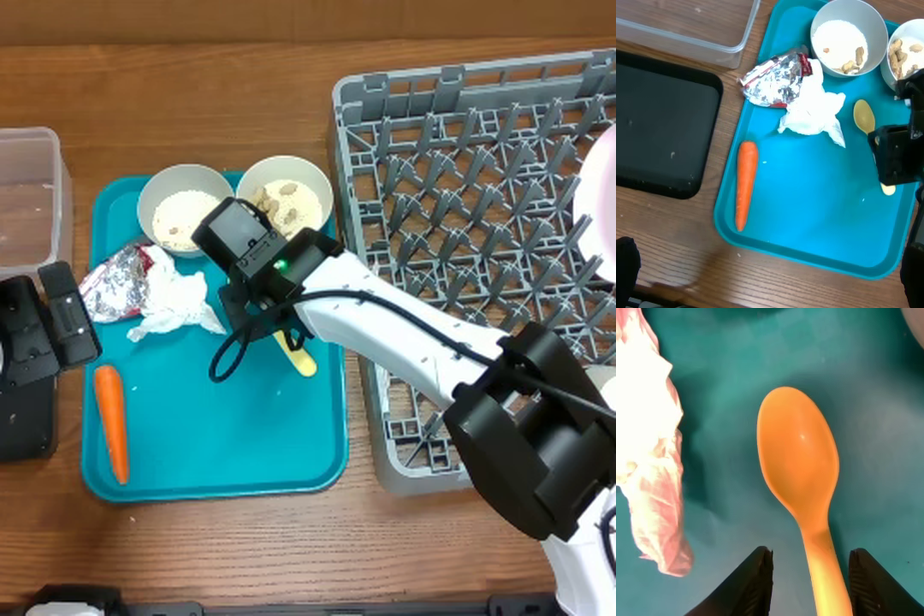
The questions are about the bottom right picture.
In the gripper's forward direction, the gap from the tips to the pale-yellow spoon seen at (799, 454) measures 3.4 cm.
